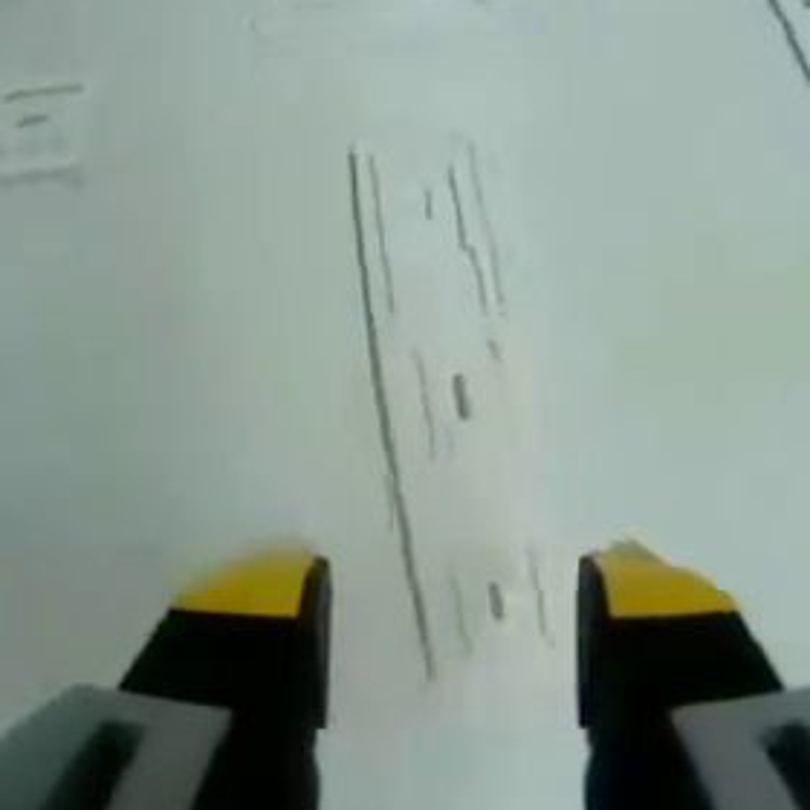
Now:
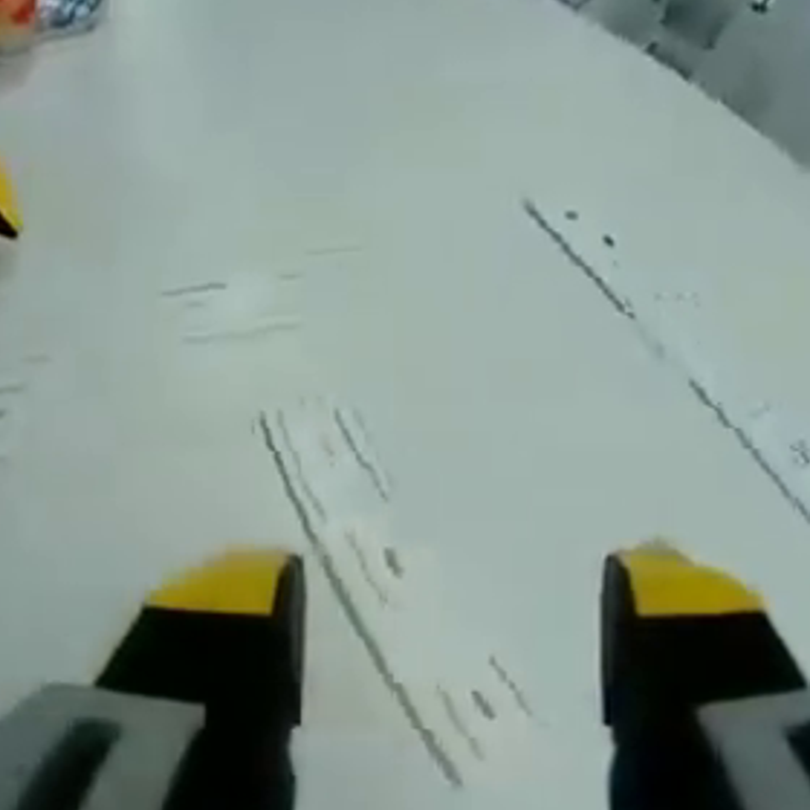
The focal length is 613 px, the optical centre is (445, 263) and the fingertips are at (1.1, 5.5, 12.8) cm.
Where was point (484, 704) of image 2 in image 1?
[497, 601]
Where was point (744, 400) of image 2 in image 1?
out of view
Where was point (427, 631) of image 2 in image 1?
[473, 501]
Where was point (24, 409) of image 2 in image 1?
[75, 114]
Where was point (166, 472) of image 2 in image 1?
[220, 211]
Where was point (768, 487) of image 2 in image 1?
out of view
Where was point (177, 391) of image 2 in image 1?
[260, 108]
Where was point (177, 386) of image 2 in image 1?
[265, 100]
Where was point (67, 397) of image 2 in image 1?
[131, 103]
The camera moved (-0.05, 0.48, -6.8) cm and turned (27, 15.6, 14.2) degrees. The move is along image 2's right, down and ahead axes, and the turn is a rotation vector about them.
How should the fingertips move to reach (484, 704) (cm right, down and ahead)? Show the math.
Same point in image 1: (497, 601)
Lens distortion: too large to triangulate
Depth by eye ≈ 16.8 cm
Right of the camera ≈ 1.3 cm
Down from the camera ≈ 14.9 cm
Offset = (right, down, depth) − fingertips = (1.3, 14.9, 16.8) − (1.1, 5.5, 12.8) = (0.2, 9.4, 4.0) cm
Between the fingers? no
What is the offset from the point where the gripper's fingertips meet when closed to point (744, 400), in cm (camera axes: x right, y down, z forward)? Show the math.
Same point in image 1: out of view, so can't triangulate
Depth by eye ≈ 33.4 cm
Right of the camera ≈ 18.2 cm
Down from the camera ≈ 8.3 cm
Offset = (right, down, depth) − fingertips = (18.2, 8.3, 33.4) − (1.1, 5.5, 12.8) = (17.1, 2.8, 20.6) cm
Between the fingers? no
